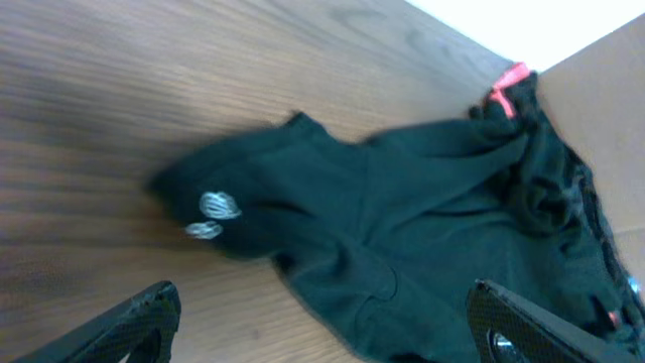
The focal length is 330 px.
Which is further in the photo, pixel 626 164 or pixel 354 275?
pixel 626 164

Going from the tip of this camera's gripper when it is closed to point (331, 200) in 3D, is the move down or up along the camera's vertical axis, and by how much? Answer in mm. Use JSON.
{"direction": "up", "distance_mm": 21}

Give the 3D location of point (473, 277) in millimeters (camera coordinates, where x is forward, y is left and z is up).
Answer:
(308, -139, -90)

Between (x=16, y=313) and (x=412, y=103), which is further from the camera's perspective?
(x=412, y=103)

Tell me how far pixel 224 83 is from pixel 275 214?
10.4cm

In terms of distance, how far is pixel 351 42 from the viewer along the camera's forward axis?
0.355 meters

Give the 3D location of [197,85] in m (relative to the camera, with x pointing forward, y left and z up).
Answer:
(0.217, 0.085, 0.064)

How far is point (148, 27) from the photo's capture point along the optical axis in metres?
0.210

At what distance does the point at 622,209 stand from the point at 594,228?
0.208 metres

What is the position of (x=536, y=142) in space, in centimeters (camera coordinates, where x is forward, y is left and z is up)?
(48.0, -31.2, 5.8)

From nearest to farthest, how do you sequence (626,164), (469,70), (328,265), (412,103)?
1. (328,265)
2. (412,103)
3. (469,70)
4. (626,164)

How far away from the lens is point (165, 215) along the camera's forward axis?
17.5 centimetres

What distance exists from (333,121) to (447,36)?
15.14 inches

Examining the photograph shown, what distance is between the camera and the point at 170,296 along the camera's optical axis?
9.2 cm

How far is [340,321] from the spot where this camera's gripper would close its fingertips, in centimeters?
12.8

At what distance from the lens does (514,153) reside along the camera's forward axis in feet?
1.377

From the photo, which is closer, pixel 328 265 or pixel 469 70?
pixel 328 265

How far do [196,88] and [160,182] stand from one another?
0.240 ft

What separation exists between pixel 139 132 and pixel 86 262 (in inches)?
2.90

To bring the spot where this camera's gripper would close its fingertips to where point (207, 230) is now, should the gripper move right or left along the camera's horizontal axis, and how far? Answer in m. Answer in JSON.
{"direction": "left", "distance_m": 0.061}

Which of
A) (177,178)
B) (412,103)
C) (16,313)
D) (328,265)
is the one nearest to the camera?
(16,313)

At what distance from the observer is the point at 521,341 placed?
7.1cm

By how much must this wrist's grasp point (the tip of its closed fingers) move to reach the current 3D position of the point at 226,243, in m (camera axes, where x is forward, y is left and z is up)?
(0.085, 0.054, 0.000)

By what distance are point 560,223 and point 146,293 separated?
47.2 centimetres

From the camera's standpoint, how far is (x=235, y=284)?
184 mm

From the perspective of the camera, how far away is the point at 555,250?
43.2cm

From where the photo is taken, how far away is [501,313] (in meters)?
0.078
